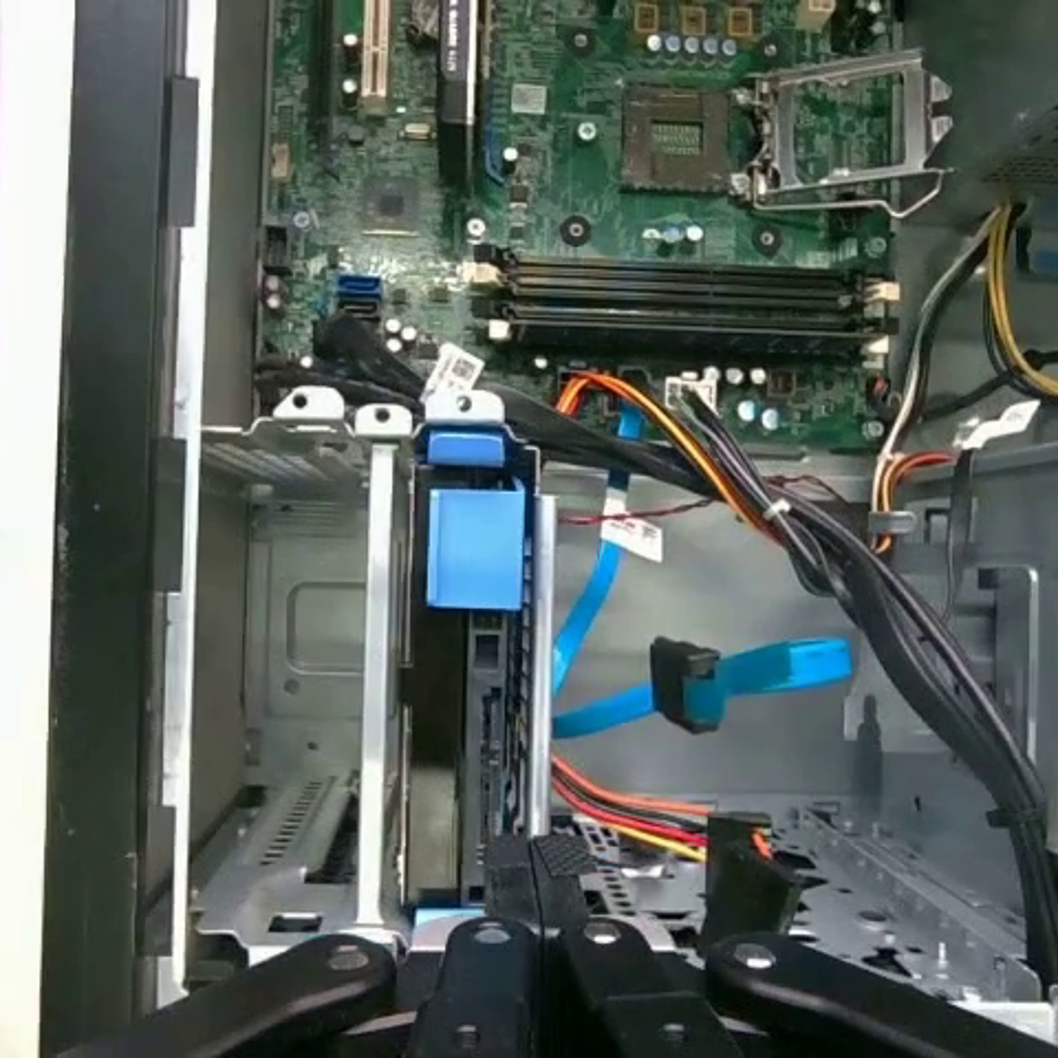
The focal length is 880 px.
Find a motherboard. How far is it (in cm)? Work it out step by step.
Position in the image: (508, 181)
Endpoints: (267, 225), (891, 225)
Size in the image = 891 - 267 = 624 px
True size ≈ 24.0 cm
Distance from the camera = focal length · true size / size in the image = 880 · 24.0 / 624 = 33.8 cm
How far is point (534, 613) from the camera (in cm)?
20.4
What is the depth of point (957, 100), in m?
0.310
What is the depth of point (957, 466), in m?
0.278
